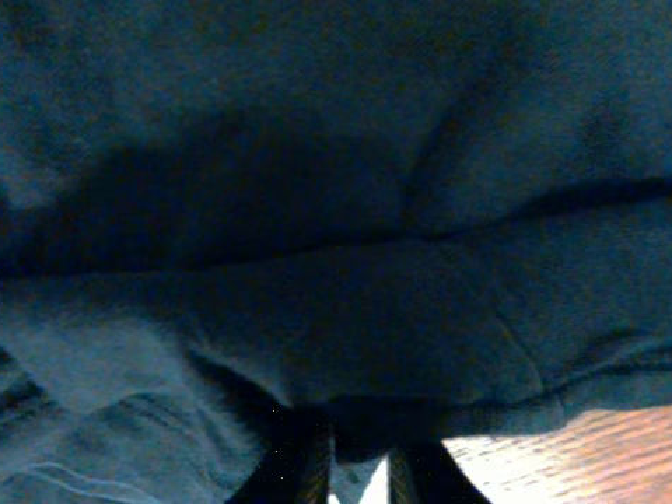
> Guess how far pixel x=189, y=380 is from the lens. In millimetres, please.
89 mm.
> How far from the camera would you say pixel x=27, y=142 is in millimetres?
83 mm.
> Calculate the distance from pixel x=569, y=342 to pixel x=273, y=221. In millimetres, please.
54 mm.
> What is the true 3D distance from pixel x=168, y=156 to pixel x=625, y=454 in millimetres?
104 mm.
